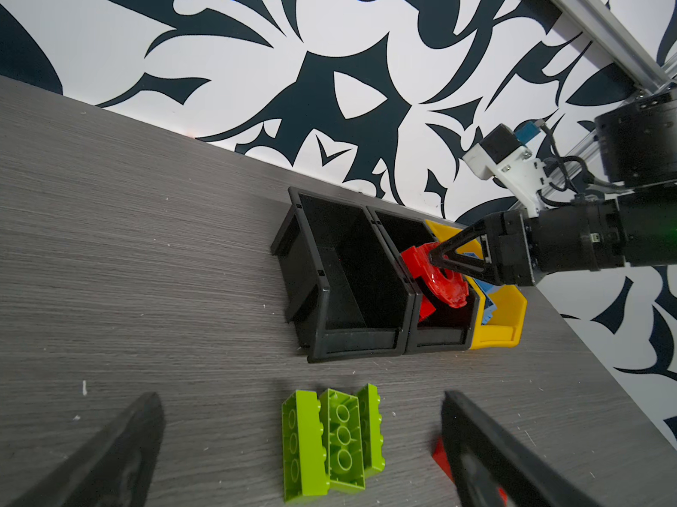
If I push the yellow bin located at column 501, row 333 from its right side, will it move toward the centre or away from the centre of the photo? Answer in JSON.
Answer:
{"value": "toward the centre"}
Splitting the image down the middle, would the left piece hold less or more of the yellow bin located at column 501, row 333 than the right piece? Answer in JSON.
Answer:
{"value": "less"}
